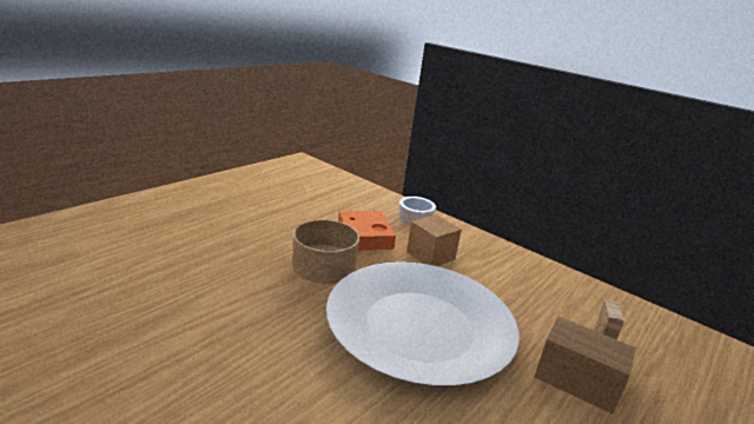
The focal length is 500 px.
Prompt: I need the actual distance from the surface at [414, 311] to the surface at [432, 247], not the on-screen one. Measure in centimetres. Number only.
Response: 10

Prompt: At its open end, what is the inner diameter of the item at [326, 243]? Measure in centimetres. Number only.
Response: 7

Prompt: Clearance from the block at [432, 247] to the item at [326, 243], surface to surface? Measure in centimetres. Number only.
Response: 7

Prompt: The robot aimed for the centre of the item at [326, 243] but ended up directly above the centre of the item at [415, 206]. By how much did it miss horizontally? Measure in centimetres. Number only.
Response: 19

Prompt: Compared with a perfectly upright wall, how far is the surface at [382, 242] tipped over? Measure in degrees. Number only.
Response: 2

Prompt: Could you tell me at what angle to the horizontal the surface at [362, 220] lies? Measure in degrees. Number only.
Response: 0

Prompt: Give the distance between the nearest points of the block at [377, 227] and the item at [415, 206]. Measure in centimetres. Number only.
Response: 3

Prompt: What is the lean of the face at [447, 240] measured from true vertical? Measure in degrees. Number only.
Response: 1

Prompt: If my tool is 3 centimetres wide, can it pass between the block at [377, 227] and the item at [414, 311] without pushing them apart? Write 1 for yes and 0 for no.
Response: 1

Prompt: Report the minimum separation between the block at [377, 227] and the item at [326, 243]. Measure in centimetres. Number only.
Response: 1

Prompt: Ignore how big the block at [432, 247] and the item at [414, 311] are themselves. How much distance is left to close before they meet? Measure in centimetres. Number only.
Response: 2

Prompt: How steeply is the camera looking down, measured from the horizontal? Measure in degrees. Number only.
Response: 26

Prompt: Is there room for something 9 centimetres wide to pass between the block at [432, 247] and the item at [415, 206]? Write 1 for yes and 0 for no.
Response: 0

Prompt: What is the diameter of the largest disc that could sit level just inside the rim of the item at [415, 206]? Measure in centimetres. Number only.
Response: 4

